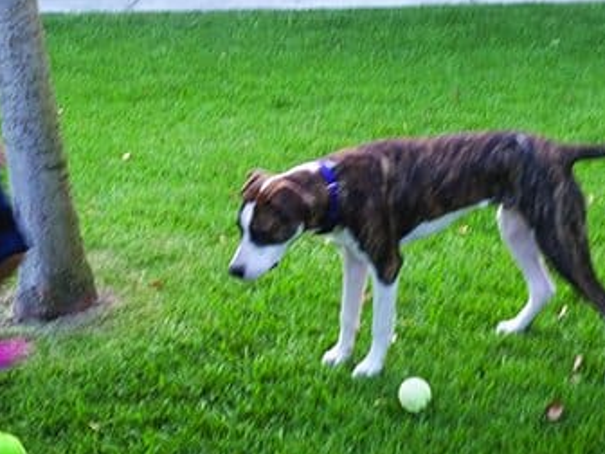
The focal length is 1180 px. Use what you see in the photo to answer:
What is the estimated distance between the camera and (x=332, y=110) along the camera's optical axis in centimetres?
712

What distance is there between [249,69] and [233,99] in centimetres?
82

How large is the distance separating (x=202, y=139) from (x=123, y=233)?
1.47 m

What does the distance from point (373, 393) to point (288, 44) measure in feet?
17.6

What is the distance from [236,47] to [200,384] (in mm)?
5199

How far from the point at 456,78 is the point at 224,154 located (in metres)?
2.08

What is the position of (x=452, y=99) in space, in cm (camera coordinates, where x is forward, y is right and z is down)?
(726, 92, -78)

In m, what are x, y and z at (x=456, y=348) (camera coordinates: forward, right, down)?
(4.24, 0.54, 0.43)

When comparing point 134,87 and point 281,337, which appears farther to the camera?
point 134,87

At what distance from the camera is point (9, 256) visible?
3664 mm

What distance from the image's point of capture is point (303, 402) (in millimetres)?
3865

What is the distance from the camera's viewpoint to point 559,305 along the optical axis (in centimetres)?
454

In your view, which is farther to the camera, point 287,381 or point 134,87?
point 134,87

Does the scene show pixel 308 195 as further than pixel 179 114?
No

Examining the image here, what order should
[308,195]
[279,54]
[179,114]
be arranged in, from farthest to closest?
[279,54] > [179,114] > [308,195]

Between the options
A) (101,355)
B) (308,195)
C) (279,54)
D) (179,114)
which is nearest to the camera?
(308,195)

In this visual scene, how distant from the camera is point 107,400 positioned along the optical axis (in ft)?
12.8

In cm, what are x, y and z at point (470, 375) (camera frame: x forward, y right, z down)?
(403, 56, 50)

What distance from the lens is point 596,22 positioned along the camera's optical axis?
925cm

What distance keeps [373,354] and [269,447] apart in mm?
560

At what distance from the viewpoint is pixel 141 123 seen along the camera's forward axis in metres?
7.04

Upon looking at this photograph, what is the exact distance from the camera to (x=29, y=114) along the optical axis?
4.21 metres

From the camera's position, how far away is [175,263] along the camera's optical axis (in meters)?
5.01
